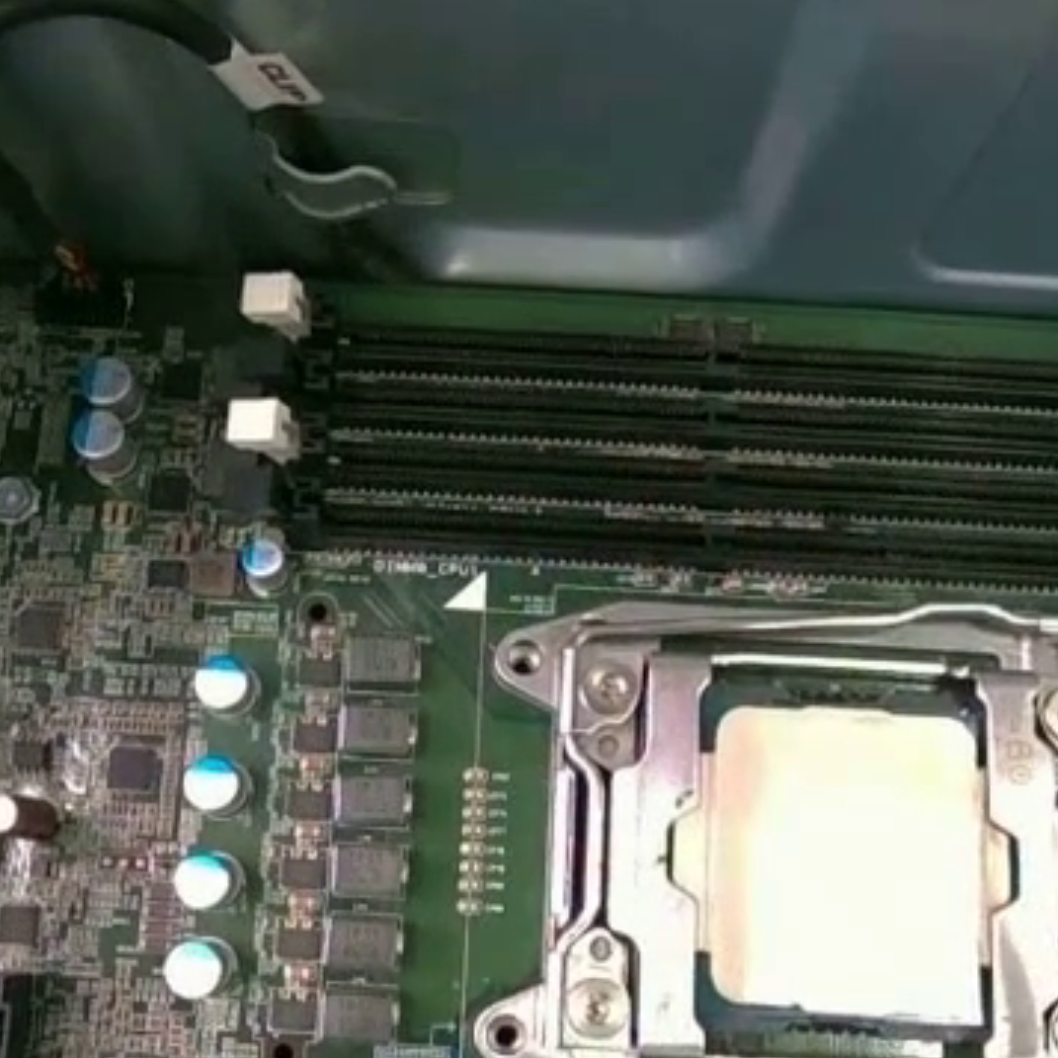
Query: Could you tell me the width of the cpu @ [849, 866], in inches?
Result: 1.7 in
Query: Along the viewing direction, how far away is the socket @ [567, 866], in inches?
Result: 6.8 in
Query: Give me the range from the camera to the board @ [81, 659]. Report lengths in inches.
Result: 7.2 in
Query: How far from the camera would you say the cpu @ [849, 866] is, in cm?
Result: 16.8 cm
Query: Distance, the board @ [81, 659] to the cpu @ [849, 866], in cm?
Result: 11.9 cm
